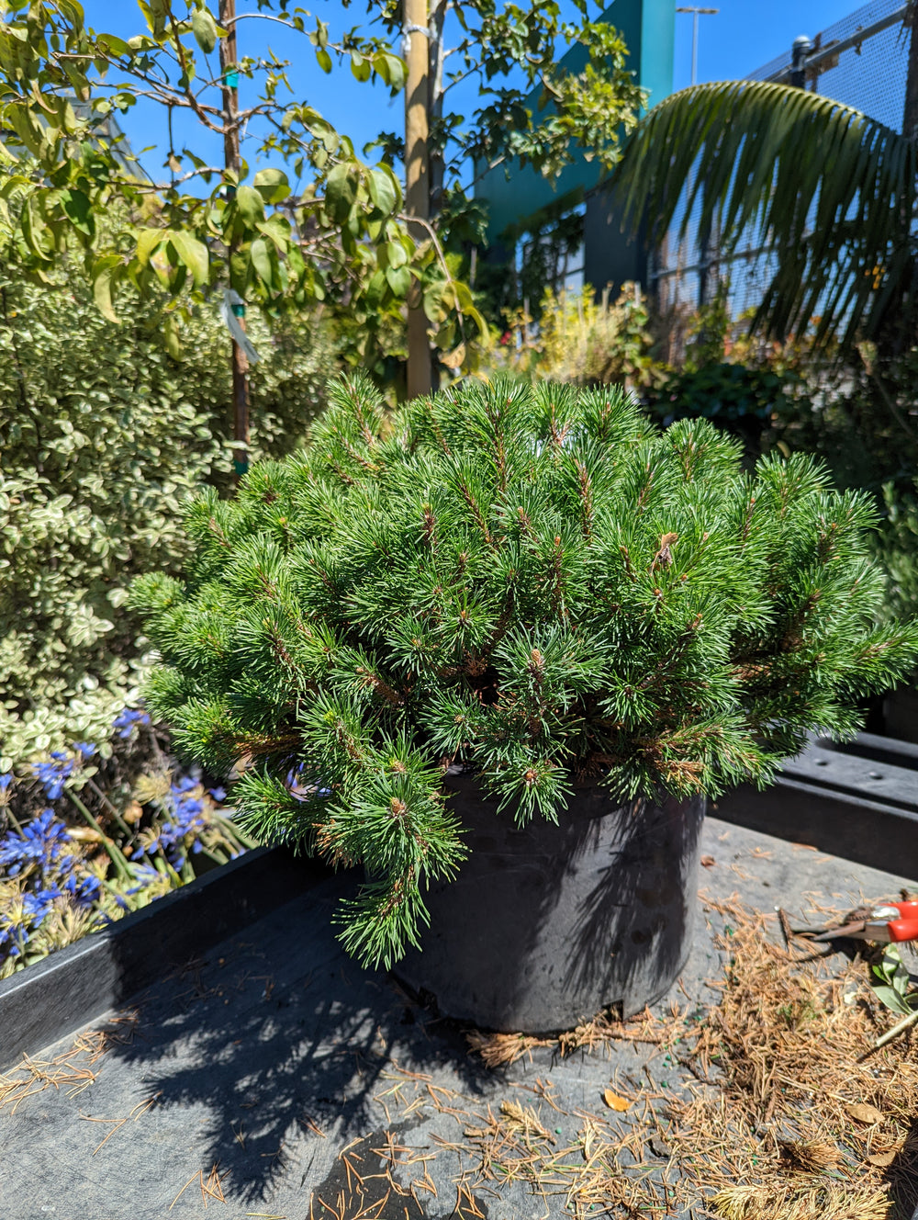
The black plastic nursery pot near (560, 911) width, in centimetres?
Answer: 27.0 centimetres.
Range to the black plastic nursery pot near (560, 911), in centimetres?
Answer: 68.0 centimetres.
